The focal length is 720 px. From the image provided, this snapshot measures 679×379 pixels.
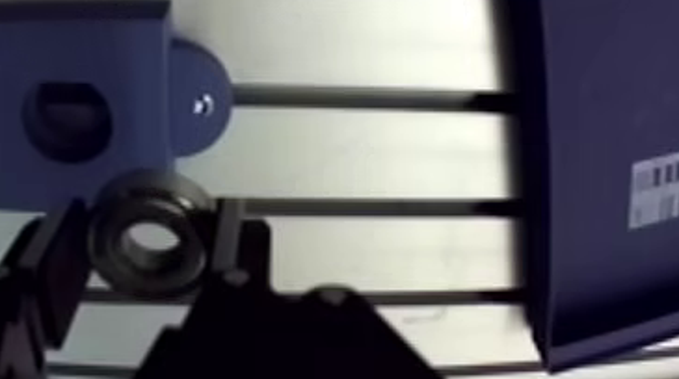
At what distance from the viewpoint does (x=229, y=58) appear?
0.853 feet

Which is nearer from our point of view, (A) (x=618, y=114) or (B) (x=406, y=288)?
(A) (x=618, y=114)

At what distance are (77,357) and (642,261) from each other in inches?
11.02

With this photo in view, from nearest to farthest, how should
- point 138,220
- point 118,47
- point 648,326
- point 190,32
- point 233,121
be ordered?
1. point 138,220
2. point 118,47
3. point 190,32
4. point 233,121
5. point 648,326

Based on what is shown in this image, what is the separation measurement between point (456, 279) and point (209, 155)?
0.128 meters

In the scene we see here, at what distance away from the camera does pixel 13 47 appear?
223 mm

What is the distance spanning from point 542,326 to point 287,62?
0.167 m

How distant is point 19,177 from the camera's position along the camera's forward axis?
0.807 feet

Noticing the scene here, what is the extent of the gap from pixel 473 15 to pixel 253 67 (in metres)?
0.085

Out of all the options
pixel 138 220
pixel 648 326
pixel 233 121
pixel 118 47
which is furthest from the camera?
pixel 648 326

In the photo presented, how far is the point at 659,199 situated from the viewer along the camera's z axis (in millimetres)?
310

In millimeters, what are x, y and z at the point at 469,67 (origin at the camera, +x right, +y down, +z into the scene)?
(51, -47, 272)

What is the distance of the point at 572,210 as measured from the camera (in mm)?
305

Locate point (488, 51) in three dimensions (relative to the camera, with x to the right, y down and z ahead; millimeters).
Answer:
(58, -53, 270)

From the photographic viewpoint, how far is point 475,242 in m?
0.317

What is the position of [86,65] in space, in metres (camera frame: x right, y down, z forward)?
(-0.086, -0.042, 0.229)

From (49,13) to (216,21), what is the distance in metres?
0.061

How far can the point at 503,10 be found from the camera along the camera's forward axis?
262mm

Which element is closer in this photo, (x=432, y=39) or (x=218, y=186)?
(x=432, y=39)

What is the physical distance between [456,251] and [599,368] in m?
0.134

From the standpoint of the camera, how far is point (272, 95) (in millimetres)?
276

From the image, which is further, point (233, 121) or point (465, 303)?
point (465, 303)

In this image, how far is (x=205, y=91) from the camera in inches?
10.04
